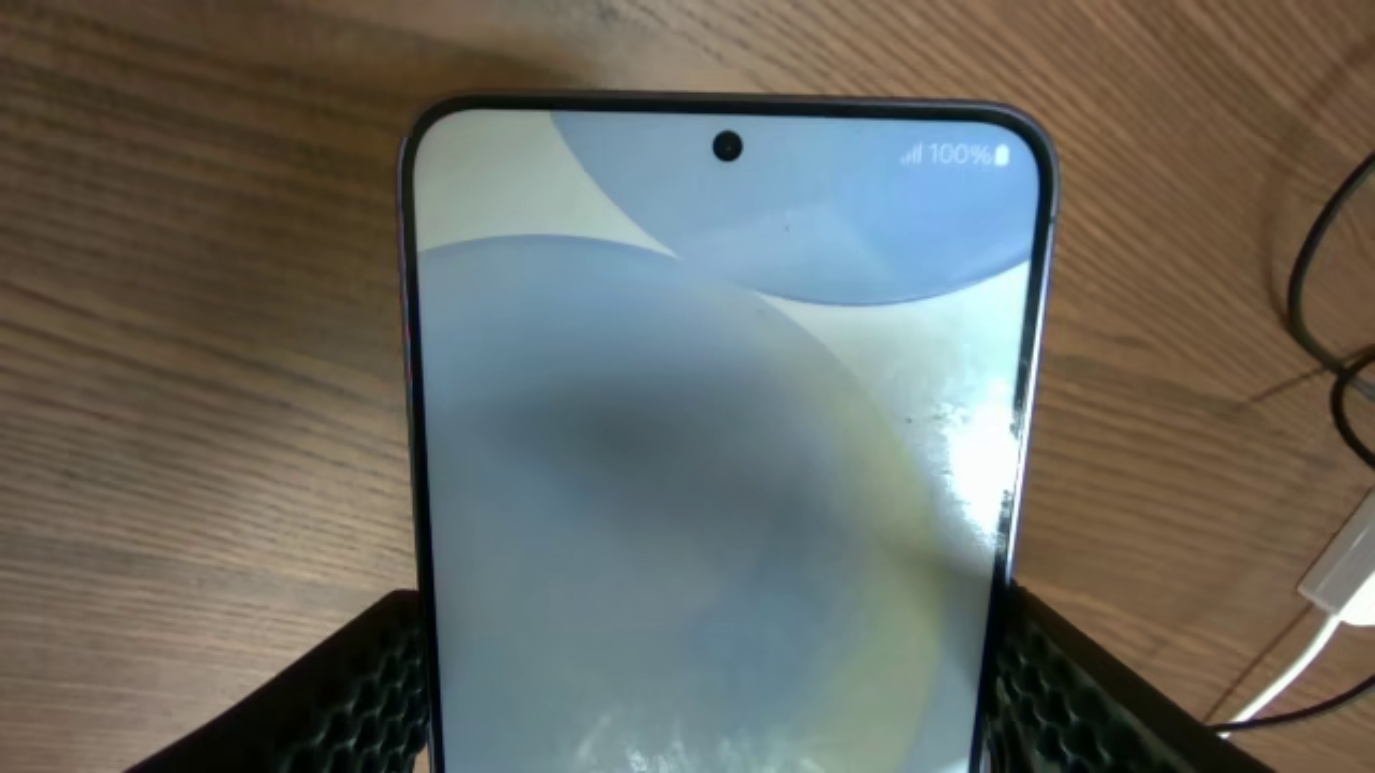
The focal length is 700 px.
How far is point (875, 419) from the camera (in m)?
0.085
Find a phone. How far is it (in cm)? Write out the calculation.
Position in the image: (722, 293)
Opposite edges: (411, 432), (1025, 432)
Span in the image = 1025 - 411 = 614 px
Physical span ~ 7.5 cm
Depth = focal length * physical span / span in the image = 700 * 7.5 / 614 = 8.6 cm
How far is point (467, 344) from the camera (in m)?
0.083
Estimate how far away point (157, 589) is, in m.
0.205
